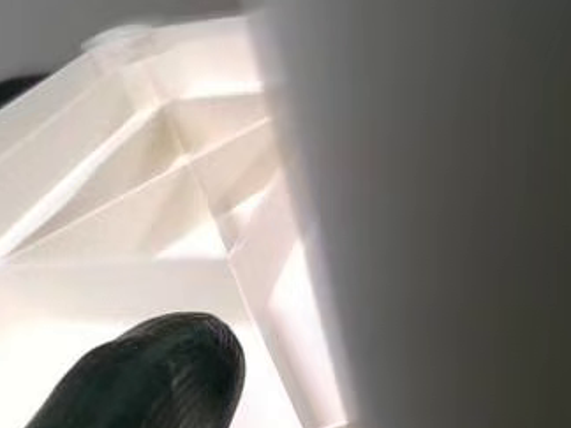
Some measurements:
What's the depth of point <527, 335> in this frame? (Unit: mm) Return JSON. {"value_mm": 49}
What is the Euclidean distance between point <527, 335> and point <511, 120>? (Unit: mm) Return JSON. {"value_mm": 16}
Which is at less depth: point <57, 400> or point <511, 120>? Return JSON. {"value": "point <511, 120>"}
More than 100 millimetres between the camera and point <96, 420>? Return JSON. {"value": false}
